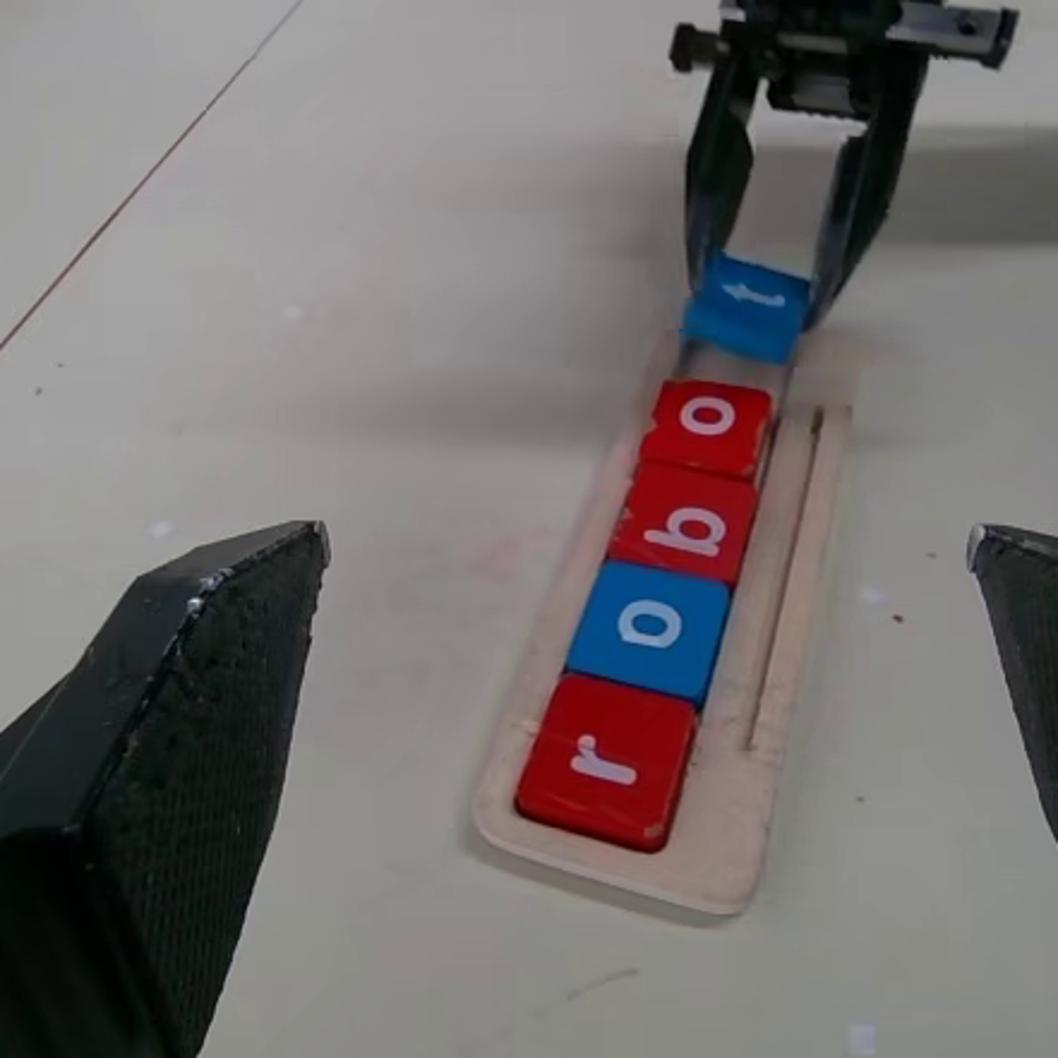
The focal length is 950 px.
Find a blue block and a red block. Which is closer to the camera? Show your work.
Blue block: pixel (651, 627), depth ≈ 21.3 cm
Red block: pixel (603, 771), depth ≈ 19.2 cm
Comparison: 19.2 < 21.3
Closer: red block
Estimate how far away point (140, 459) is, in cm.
26.4
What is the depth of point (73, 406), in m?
0.281
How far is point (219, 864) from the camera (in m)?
0.073
